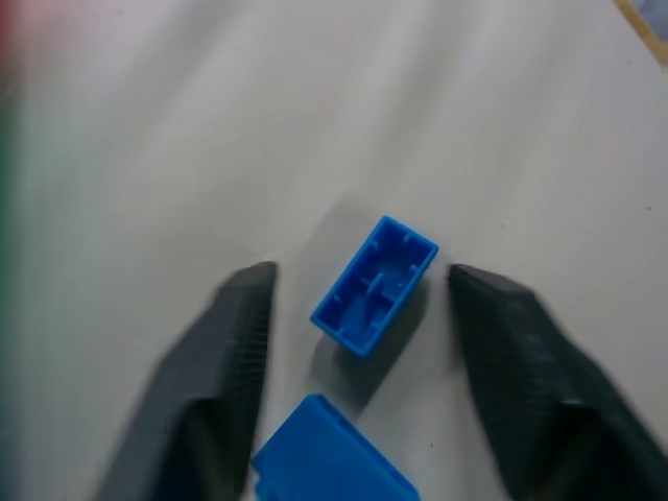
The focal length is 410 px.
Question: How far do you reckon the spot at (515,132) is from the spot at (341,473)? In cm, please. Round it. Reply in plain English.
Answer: The distance separating the spot at (515,132) and the spot at (341,473) is roughly 10 centimetres.

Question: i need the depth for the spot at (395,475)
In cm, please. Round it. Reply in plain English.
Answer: Measured from the camera, the spot at (395,475) is 9 centimetres away.

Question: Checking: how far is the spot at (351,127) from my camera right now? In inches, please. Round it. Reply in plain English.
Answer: The spot at (351,127) sits 5 inches from the camera.

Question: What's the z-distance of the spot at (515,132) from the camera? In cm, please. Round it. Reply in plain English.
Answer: Seen from the camera, the spot at (515,132) lies at a depth of 12 centimetres.

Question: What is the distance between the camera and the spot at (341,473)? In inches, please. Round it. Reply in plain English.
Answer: From where the picture was taken, the spot at (341,473) is about 4 inches away.

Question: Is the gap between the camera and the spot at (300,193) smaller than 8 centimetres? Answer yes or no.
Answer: No.

